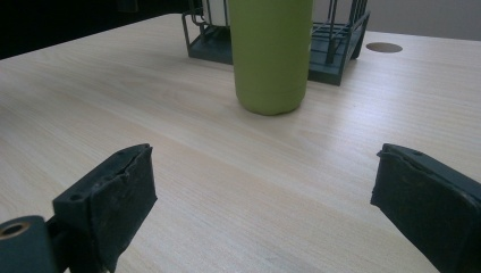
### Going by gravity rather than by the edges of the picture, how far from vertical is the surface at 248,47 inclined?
1 deg.

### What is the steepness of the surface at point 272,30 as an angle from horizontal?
88 deg.

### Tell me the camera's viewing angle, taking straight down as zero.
53 deg.

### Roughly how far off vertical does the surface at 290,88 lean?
5 deg.

